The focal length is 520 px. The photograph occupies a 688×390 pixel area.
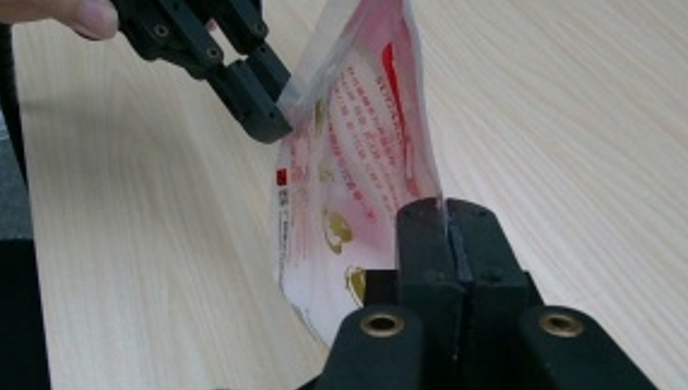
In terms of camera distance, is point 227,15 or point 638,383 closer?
point 638,383

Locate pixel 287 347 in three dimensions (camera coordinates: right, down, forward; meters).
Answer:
(-0.029, 0.081, 0.278)

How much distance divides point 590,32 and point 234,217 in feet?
1.079

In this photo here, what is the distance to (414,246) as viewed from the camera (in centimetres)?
9.0

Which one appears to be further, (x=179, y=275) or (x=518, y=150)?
(x=518, y=150)

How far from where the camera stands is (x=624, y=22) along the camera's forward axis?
1.422 ft

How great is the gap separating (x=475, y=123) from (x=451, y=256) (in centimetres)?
29.8

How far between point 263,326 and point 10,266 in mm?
235

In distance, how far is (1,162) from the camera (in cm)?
118.7

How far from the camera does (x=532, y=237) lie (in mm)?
309

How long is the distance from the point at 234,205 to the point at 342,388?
11.20 inches

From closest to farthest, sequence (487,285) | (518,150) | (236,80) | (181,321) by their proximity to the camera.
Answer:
(487,285) → (236,80) → (181,321) → (518,150)

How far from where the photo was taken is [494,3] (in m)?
0.457

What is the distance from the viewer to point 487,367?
0.079 metres

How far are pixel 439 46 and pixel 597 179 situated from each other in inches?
6.67

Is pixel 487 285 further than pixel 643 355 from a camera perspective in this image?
No

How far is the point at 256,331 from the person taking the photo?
28.5cm

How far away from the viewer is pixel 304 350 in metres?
0.276

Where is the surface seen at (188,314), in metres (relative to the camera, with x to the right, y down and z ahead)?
(-0.084, 0.065, 0.293)

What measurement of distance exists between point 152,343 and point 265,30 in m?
0.172

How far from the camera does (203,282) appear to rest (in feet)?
1.000

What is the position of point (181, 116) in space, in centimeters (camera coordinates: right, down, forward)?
(-11.4, -5.6, 38.9)

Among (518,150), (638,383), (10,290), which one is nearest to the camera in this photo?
(638,383)
